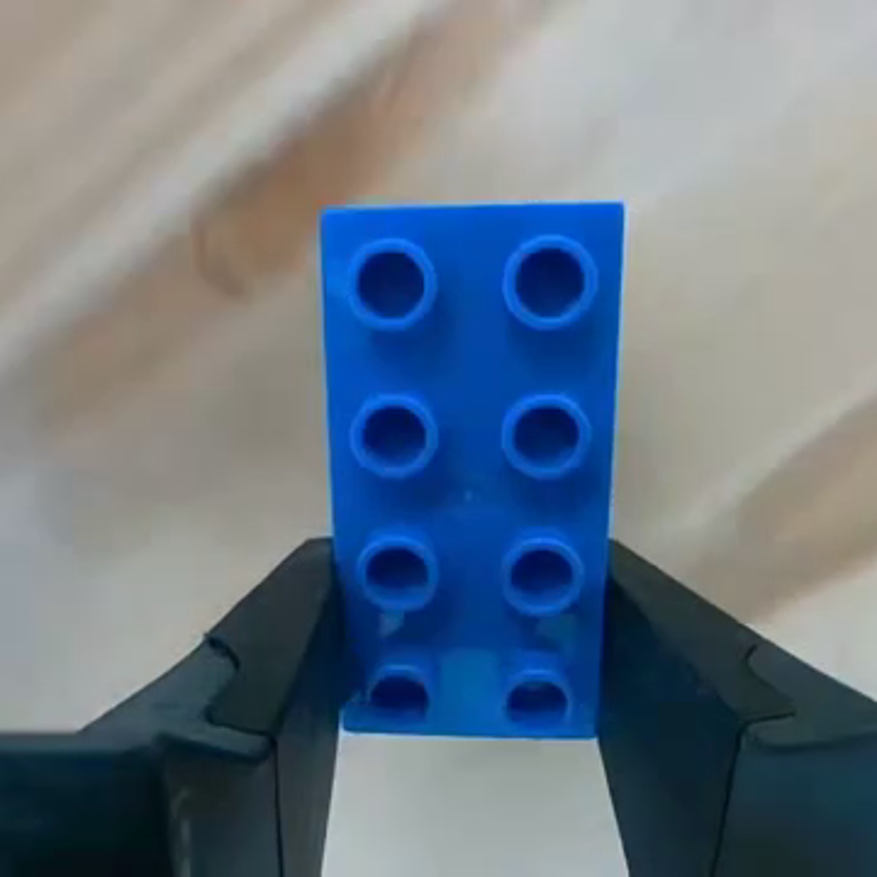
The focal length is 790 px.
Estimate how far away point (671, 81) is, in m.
0.12
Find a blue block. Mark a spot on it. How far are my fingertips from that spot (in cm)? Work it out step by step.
Where the fingertips would meet: pixel (464, 584), depth: about 11.0 cm
Blue block: pixel (473, 291), depth: about 8.1 cm
Forward = object depth - fingertip depth = 8.1 - 11.0 = -2.9 cm
Right of the fingertips: about -0.2 cm
Down from the fingertips: about -3.5 cm
Total distance = sqrt(forward^2 + right^2 + down^2) = sqrt((-2.9)^2 + (-0.2)^2 + (-3.5)^2) = 4.5 cm
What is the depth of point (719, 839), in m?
0.06
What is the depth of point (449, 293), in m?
0.08
